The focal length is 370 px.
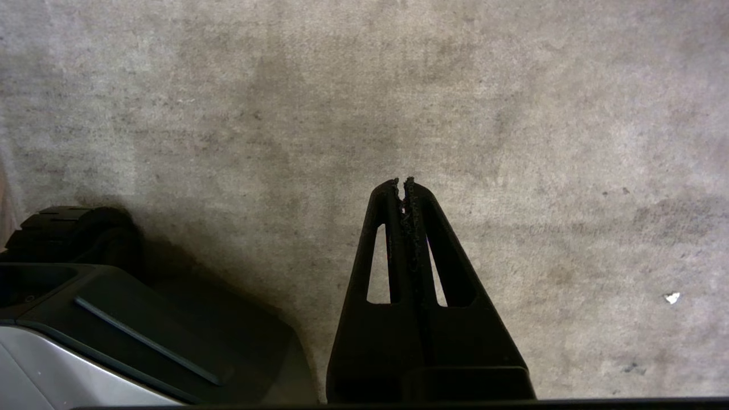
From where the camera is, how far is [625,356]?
0.54 meters

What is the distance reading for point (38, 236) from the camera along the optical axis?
0.36 m

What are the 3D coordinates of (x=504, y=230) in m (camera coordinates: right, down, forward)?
(0.176, 0.037, 0.477)

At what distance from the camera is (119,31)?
398 millimetres

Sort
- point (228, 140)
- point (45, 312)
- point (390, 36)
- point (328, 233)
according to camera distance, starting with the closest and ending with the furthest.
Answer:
point (45, 312) < point (390, 36) < point (228, 140) < point (328, 233)

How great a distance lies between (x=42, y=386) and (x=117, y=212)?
9.75 inches

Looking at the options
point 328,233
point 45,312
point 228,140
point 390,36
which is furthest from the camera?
point 328,233

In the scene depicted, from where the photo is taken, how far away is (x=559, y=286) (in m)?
0.50

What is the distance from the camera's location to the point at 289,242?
0.48 meters

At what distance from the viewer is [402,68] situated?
41.3 cm

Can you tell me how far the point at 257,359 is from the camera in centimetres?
35.3

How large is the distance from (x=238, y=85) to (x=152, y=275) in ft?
0.91

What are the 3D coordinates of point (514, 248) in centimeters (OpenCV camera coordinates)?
(19.3, 6.1, 48.5)

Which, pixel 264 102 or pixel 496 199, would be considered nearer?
pixel 264 102

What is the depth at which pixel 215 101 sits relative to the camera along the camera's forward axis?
0.42 metres

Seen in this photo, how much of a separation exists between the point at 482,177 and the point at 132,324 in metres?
0.38

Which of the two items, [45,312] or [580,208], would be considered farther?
[580,208]

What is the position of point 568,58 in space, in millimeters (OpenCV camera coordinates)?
(223, -158, 411)

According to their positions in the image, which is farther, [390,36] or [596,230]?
[596,230]

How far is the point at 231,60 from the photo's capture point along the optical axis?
40.9cm

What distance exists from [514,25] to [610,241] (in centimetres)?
30.1

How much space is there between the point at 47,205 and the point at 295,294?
12.86 inches

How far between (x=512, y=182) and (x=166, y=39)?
42.6 centimetres
